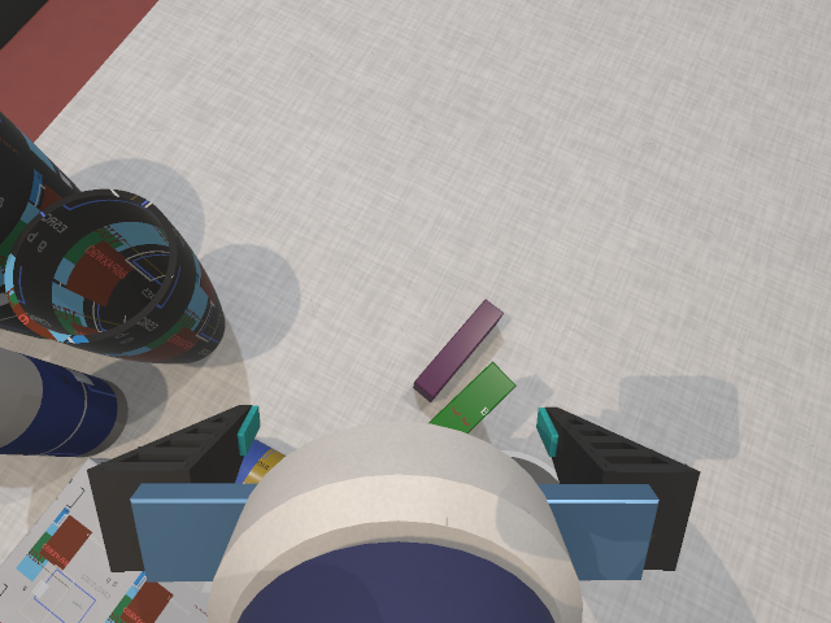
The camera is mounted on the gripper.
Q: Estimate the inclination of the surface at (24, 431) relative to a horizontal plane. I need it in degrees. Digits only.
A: 90
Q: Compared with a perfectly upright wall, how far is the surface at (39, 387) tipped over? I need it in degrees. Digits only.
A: 0
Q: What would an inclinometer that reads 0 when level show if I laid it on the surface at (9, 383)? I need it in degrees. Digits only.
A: 64
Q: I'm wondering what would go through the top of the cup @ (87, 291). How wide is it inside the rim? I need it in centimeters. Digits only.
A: 8
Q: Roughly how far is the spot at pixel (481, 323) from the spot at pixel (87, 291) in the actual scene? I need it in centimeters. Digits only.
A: 26
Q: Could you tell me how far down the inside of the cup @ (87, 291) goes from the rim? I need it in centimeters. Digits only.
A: 12
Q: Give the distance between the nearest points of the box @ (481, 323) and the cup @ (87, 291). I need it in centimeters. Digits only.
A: 14
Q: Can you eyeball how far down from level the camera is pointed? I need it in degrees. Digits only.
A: 73
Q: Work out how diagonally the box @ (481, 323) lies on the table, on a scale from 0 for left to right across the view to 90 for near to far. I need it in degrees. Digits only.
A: 50
